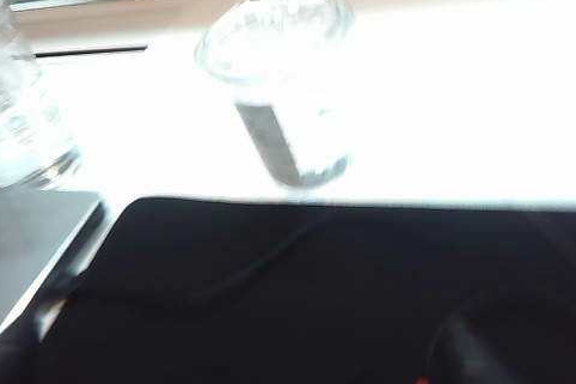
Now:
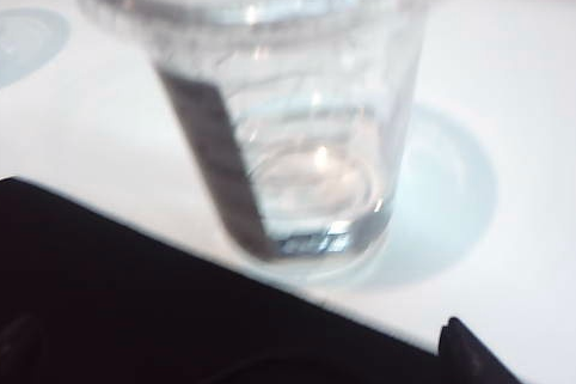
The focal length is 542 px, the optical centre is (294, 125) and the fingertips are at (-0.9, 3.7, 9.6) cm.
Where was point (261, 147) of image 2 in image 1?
[291, 128]
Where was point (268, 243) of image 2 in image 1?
[300, 177]
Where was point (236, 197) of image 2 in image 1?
[282, 157]
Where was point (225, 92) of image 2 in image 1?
[273, 106]
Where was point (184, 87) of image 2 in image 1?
[252, 109]
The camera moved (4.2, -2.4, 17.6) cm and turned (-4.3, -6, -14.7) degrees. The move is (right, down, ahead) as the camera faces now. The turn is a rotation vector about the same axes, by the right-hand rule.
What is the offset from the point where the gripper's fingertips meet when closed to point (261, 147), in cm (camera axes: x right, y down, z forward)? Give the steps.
In image 1: (291, 128)
Lens distortion: small
Corrected for the turn = (291, 128) rotated by (4.3, 6, 14.7) degrees = (352, 94)
Disparity in x = 352 - 261 = 91 px
Pixels from centre = 352 - 294 = 58 px
Depth = (focal length · move right - pixels from centre · move ahead) / disparity = (542 · 4.2 - 58 · 17.6) / 91 = (2276.4 - 1020.8) / 91 = 1255.6 / 91 = 13.8 cm
Right of the camera = (x - centre x) · depth / focal length = (261 - 294) · 13.8 / 542 = -0.8 cm
Down from the camera = (y - centre y) · depth / focal length = (147 - 125) · 13.8 / 542 = 0.6 cm
Offset = (right, down, depth) - fingertips = (-0.8, 0.6, 13.8) - (-0.9, 3.7, 9.6) = (0.1, -3.1, 4.2) cm
If I closed now, would that point be between the fingertips? no
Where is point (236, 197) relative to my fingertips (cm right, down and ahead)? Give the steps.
In image 1: (282, 157)
Lens distortion: small
Corrected for the turn = (282, 157) rotated by (4.3, 6, 14.7) degrees = (336, 120)
Disparity in x = 336 - 236 = 100 px
Pixels from centre = 336 - 294 = 42 px
Depth = (focal length · move right - pixels from centre · move ahead) / disparity = (542 · 4.2 - 42 · 17.6) / 100 = (2276.4 - 739.2) / 100 = 1537.2 / 100 = 15.4 cm
Right of the camera = (x - centre x) · depth / focal length = (236 - 294) · 15.4 / 542 = -1.6 cm
Down from the camera = (y - centre y) · depth / focal length = (197 - 125) · 15.4 / 542 = 2.0 cm
Offset = (right, down, depth) - fingertips = (-1.6, 2.0, 15.4) - (-0.9, 3.7, 9.6) = (-0.7, -1.7, 5.8) cm
If I closed now, would that point be between the fingertips? no
